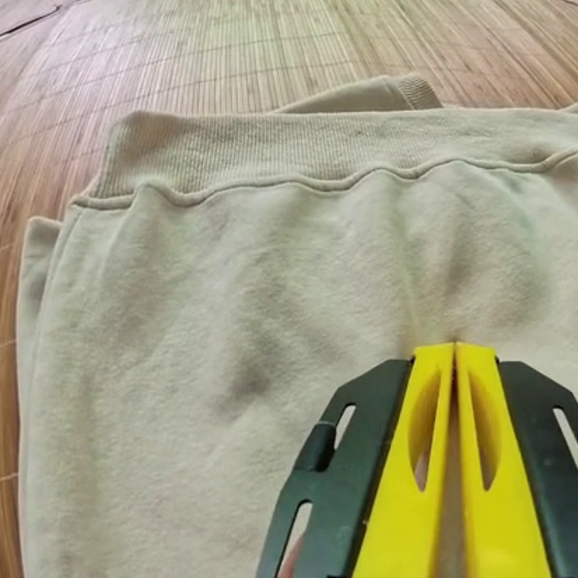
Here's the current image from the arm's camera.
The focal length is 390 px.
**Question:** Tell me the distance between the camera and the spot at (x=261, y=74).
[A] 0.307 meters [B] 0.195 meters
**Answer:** A

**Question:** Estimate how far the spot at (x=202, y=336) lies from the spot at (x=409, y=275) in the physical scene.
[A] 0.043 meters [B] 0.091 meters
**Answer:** B

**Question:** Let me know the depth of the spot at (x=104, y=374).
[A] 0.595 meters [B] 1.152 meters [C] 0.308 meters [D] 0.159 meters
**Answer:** D

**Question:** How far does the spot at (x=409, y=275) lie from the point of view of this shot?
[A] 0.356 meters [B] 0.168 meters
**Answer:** B

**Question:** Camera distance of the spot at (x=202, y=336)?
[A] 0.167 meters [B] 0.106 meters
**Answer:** A

